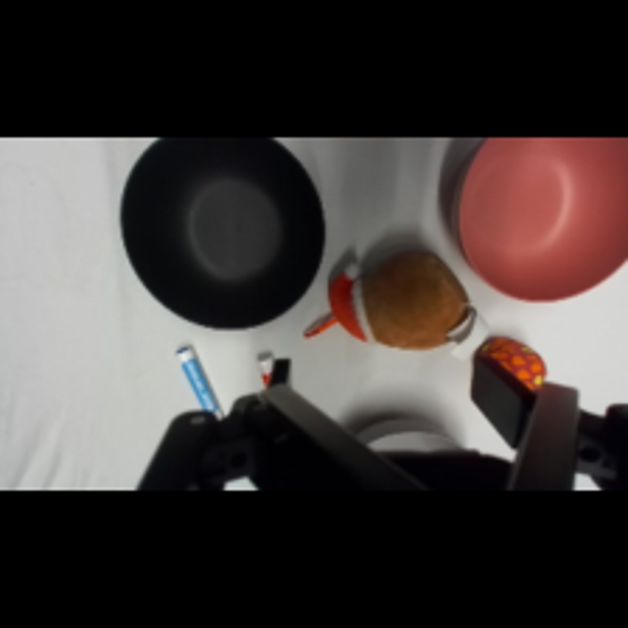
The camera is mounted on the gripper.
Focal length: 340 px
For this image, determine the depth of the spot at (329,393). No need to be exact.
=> Looks like 40 cm.
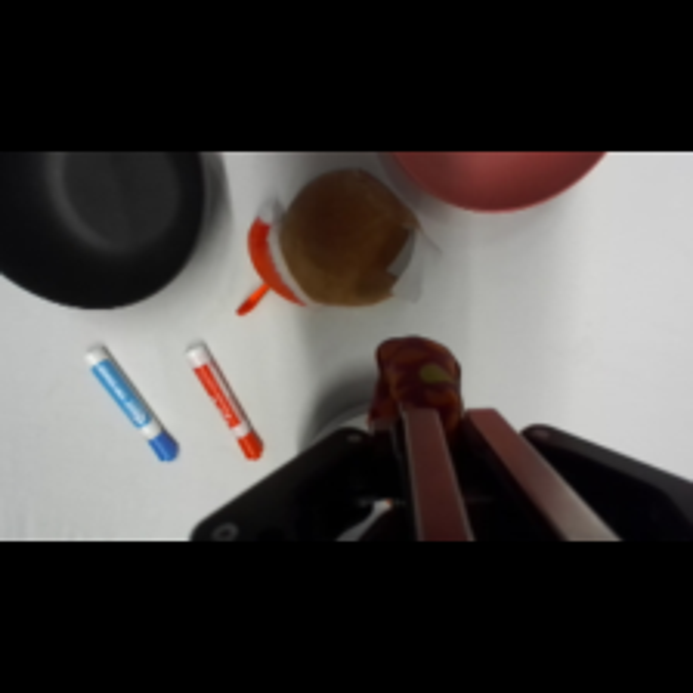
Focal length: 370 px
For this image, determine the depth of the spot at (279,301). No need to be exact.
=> Looks like 33 cm.
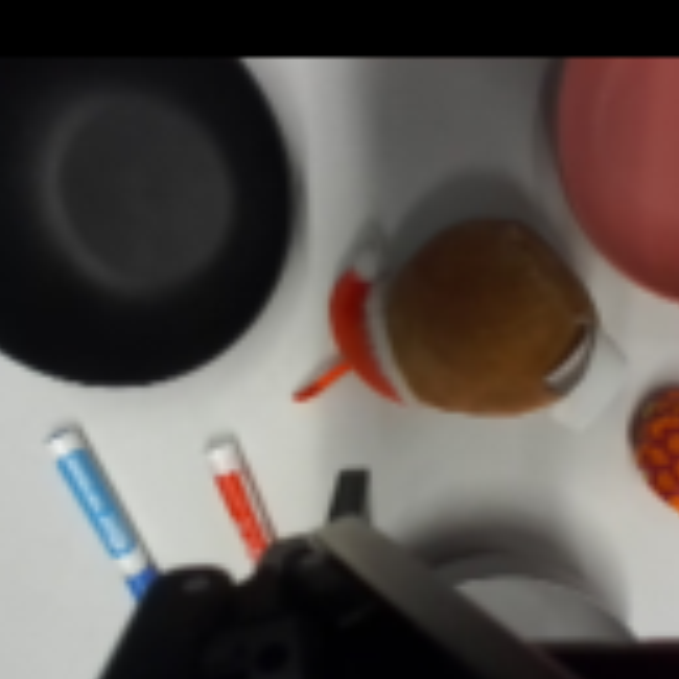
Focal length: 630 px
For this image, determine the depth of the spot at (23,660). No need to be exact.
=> Looks like 41 cm.
